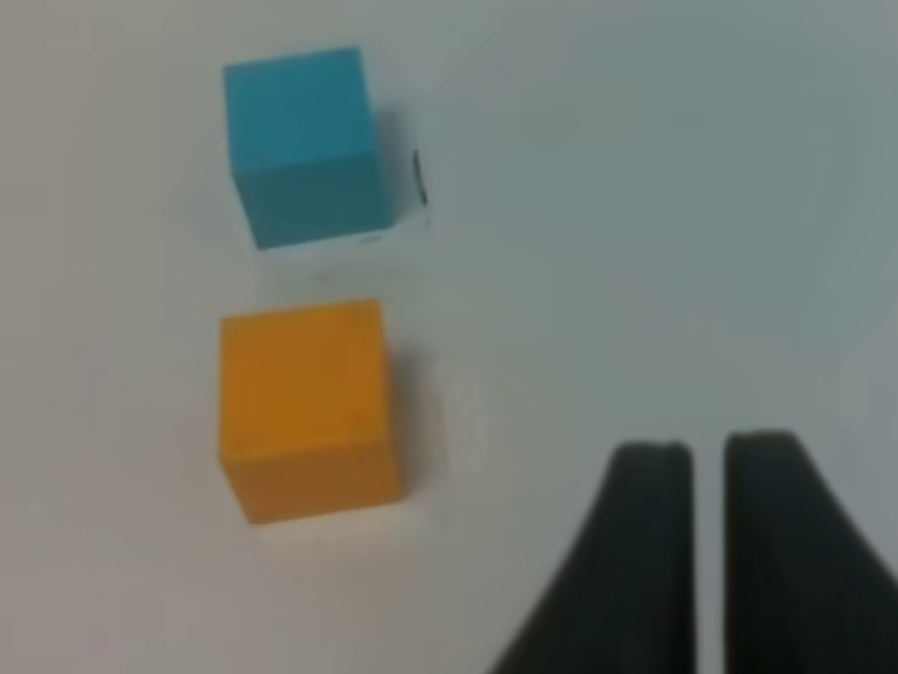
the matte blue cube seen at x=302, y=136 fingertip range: 302 mm
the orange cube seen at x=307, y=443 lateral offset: 80 mm to the left
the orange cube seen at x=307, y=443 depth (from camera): 349 mm
